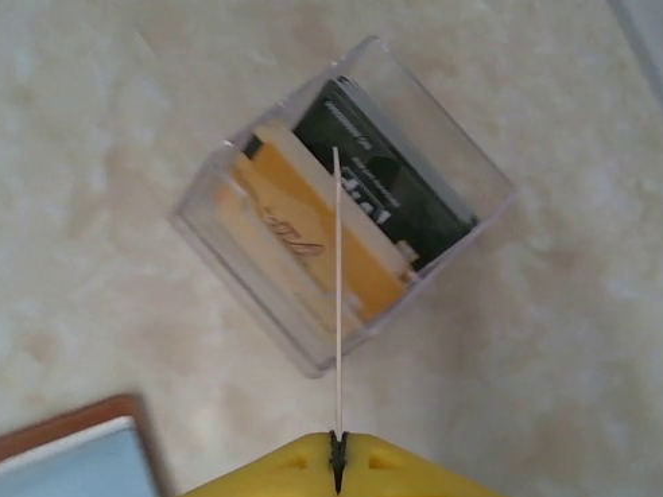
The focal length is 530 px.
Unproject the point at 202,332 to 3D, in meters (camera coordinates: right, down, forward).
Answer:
(-0.059, 0.039, 0.244)

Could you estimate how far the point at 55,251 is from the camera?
236 mm

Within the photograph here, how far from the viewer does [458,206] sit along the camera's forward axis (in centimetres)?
22.8

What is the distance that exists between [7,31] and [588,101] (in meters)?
0.37

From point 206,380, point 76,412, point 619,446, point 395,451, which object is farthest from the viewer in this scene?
point 619,446

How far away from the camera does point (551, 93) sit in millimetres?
374

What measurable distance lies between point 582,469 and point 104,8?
35.8 centimetres

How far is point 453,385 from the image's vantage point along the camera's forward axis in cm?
27.4

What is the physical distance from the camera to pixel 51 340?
22.4cm

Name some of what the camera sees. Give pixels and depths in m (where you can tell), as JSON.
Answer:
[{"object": "clear box", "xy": [430, 131]}, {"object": "black card", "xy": [398, 193], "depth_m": 0.234}, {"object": "gold card", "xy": [298, 224], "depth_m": 0.229}]

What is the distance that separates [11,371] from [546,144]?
33.1 cm

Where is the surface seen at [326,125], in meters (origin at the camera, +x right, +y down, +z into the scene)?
(-0.002, -0.054, 0.237)

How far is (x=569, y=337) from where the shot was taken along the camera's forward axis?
1.009 ft

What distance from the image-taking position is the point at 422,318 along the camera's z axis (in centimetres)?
28.2

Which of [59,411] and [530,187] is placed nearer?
[59,411]

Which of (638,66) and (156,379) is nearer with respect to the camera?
(156,379)

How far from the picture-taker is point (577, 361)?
30.4cm

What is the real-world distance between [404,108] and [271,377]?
0.456 ft
